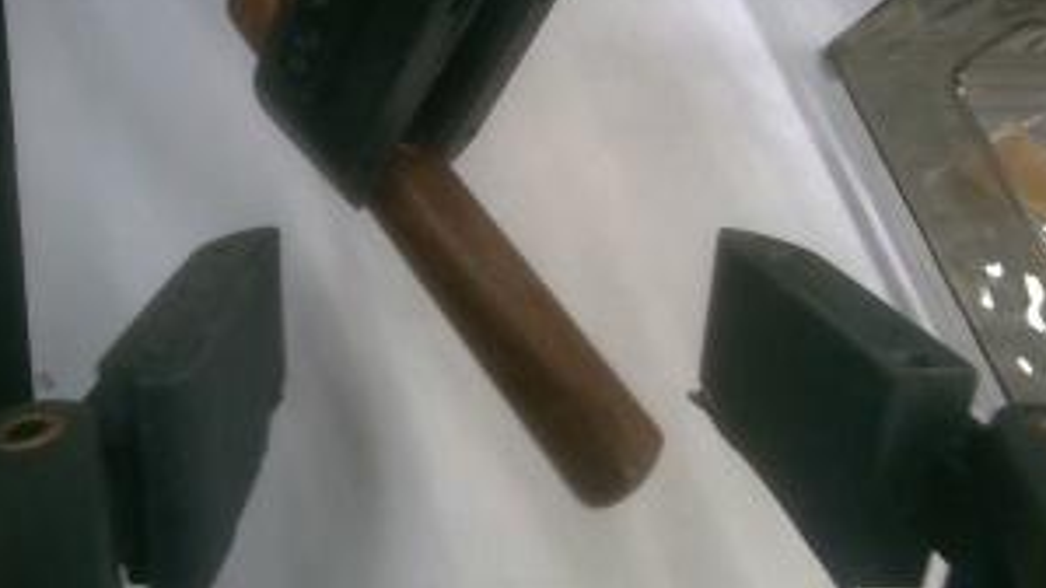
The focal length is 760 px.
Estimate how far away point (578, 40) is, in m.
0.218
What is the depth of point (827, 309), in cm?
7.6
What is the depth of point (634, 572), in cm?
15.5
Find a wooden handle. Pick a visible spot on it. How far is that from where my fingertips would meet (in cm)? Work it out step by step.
Where the fingertips would meet: pixel (485, 272), depth ≈ 11.2 cm
Wooden handle: pixel (592, 428), depth ≈ 10.3 cm
Ahead = object depth - fingertip depth = 10.3 - 11.2 = -0.9 cm
Right of the fingertips ≈ 1.4 cm
Down from the fingertips ≈ 2.1 cm
Total distance = √(ahead² + right² + down²) = √((-0.9)² + 1.4² + 2.1²) = 2.7 cm
